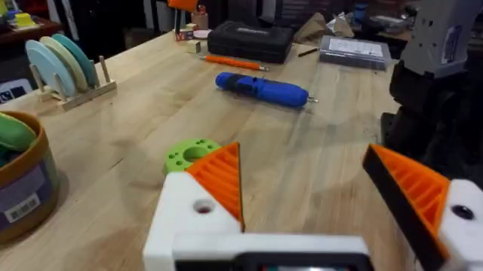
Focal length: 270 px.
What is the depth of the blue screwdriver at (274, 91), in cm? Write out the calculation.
Physical size ≈ 22.0 cm
Opposite edges: (216, 77), (313, 101)
Size in the image = √((313 - 216)² + (101 - 77)²) = 100 px
Depth = focal length · physical size / size in the image = 270 · 22.0 / 100 = 59.4 cm
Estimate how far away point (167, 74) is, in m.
0.68
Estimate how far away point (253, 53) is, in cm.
77.7
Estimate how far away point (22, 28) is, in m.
1.27
